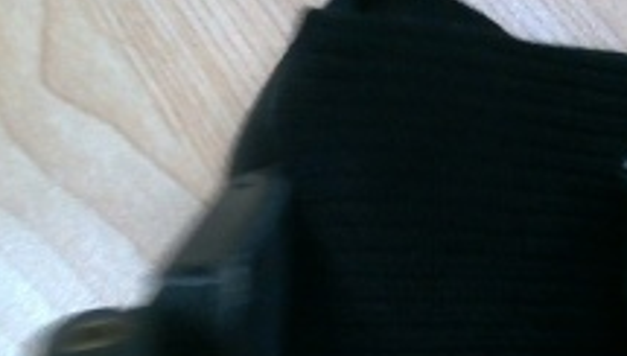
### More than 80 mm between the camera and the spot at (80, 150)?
Yep

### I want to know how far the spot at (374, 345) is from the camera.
86 mm

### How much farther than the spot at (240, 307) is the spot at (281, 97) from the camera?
29 mm

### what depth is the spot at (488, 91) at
93 mm

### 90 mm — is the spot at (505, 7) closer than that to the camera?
Nope

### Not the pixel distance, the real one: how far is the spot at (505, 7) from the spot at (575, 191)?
46 mm

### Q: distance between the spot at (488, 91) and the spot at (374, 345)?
41 mm

